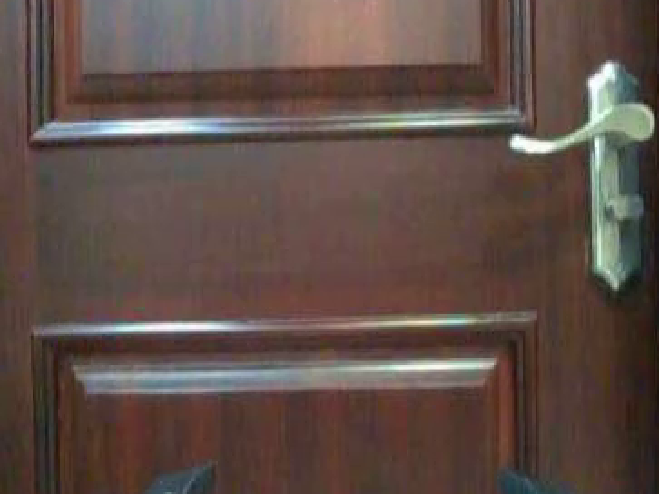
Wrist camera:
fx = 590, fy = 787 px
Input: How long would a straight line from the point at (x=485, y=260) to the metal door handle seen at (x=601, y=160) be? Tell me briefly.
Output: My estimate is 117 millimetres.
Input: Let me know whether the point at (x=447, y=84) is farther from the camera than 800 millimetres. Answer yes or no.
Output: no
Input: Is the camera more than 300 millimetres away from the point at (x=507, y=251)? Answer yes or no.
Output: yes
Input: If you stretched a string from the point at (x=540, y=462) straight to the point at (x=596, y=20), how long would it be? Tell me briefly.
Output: Approximately 296 millimetres.
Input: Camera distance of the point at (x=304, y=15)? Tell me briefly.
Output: 531 millimetres or so.
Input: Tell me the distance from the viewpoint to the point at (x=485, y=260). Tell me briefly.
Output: Approximately 522 millimetres.
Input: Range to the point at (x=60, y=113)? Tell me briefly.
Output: About 527 millimetres.
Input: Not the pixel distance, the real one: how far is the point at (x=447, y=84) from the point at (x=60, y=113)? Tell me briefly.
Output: It's about 343 millimetres.
